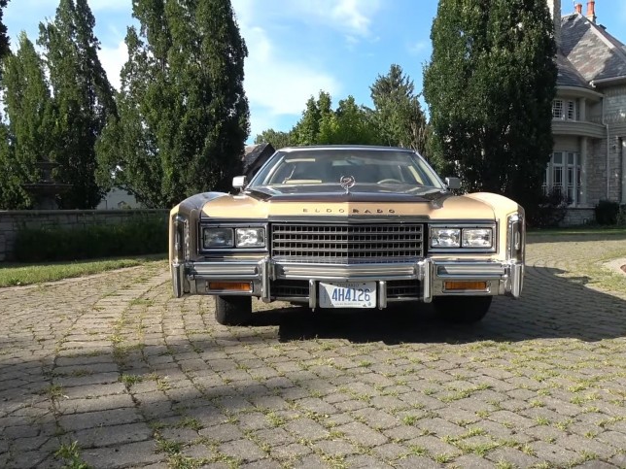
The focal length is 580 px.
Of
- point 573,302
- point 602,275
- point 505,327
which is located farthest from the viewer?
point 602,275

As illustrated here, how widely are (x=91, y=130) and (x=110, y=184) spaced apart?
3767 mm

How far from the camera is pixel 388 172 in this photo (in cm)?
584

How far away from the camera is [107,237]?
13.5 metres

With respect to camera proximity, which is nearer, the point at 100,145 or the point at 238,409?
the point at 238,409

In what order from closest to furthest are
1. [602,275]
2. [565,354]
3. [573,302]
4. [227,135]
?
[565,354] < [573,302] < [602,275] < [227,135]

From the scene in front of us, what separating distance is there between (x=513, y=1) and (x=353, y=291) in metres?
16.0

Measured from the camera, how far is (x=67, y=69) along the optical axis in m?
22.0

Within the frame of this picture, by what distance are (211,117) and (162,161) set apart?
6.58ft

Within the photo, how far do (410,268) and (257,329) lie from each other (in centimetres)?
170

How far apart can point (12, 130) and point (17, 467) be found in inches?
926

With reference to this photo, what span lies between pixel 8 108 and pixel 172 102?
9.39m

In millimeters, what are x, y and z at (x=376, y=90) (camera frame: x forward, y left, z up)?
(63127, -6958, 15691)

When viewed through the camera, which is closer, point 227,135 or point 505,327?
point 505,327

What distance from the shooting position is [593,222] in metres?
26.0

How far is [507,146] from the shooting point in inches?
699

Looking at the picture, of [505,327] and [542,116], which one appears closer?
[505,327]

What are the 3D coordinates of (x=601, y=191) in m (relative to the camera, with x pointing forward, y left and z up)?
(26.86, -13.69, 2.03)

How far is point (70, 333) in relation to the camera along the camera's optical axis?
5368mm

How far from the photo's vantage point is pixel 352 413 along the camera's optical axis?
3213 mm

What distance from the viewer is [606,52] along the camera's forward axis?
27328 mm

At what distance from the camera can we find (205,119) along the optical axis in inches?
681

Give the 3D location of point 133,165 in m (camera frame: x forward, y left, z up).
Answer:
(18.59, 5.59, 2.16)
